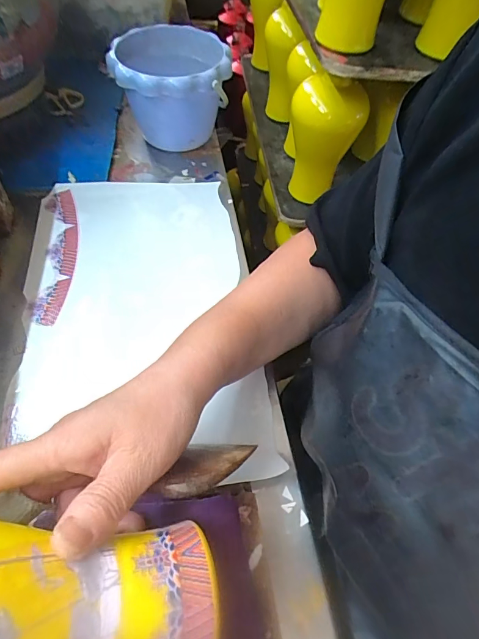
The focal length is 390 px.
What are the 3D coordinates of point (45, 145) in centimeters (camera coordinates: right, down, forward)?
(-26.4, -23.7, 53.3)

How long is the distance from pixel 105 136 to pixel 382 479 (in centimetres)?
57.6

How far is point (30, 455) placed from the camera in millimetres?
200

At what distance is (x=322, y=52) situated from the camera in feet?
1.397

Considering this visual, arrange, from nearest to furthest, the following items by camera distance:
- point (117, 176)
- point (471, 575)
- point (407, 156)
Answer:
1. point (471, 575)
2. point (407, 156)
3. point (117, 176)

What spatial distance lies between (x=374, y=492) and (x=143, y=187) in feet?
1.507

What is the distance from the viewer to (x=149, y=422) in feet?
0.694

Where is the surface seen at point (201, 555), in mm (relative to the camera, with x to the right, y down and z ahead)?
(-19, 117, 194)

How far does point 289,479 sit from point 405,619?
131 millimetres

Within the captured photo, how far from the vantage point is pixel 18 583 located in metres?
0.155

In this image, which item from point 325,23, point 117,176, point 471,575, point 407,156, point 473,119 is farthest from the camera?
point 117,176

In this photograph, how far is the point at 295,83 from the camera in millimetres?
670

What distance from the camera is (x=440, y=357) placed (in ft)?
0.624

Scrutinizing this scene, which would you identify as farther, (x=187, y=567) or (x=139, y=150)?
(x=139, y=150)

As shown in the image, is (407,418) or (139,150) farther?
(139,150)

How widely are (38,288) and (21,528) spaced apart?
0.930 feet

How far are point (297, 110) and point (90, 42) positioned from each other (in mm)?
390

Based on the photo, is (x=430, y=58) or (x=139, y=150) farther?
(x=139, y=150)

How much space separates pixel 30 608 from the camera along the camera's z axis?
0.152 m

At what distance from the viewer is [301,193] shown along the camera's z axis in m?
0.650

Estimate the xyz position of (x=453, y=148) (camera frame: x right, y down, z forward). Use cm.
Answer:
(11.2, -8.9, 20.4)

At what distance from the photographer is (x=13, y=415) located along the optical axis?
0.338 m

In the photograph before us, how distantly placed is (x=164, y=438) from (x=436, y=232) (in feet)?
0.595
